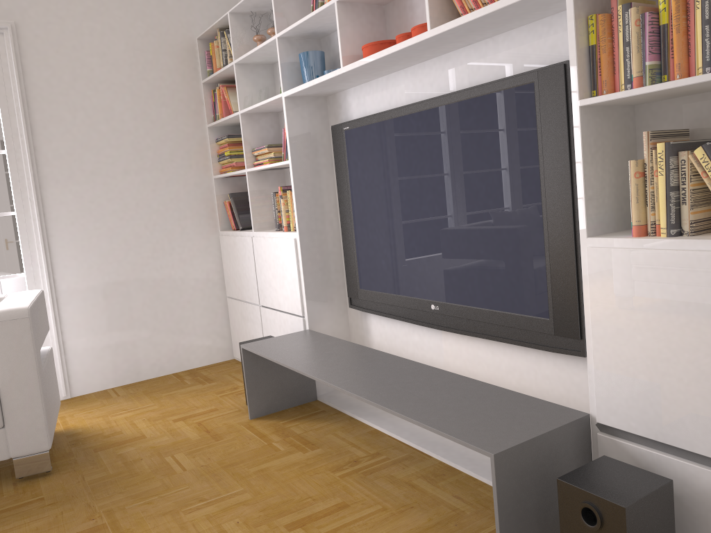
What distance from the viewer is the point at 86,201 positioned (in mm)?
4261

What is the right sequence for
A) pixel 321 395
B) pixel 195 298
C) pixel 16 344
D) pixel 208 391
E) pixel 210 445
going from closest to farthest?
pixel 16 344 < pixel 210 445 < pixel 321 395 < pixel 208 391 < pixel 195 298

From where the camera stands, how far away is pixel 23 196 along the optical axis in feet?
13.3

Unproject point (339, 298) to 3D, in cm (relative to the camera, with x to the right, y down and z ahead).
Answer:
(-10, 28, 380)

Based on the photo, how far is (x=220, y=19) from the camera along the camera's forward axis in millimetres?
4183

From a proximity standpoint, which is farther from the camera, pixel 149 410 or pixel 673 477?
pixel 149 410

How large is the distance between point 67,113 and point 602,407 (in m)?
3.81

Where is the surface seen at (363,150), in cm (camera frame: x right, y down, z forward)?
(4, -55, 330)

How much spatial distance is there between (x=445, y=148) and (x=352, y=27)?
806mm

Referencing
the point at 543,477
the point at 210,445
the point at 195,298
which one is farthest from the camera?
the point at 195,298

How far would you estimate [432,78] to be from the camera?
9.41 ft

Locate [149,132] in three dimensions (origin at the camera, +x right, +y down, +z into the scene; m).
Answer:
(-1.49, -0.88, 4.47)

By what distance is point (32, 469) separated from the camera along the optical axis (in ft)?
9.71

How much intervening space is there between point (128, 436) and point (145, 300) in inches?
51.5

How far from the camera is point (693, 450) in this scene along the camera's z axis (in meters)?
1.71

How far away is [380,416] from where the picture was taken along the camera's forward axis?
3.30 meters

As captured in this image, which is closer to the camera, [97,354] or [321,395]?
[321,395]

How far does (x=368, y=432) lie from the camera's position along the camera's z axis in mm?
3156

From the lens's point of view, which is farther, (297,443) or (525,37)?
(297,443)

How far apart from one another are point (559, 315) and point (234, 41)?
2.87 m

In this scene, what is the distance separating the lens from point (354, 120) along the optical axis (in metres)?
3.34

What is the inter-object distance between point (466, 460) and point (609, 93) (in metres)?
1.64

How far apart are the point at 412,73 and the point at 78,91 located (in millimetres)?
2501
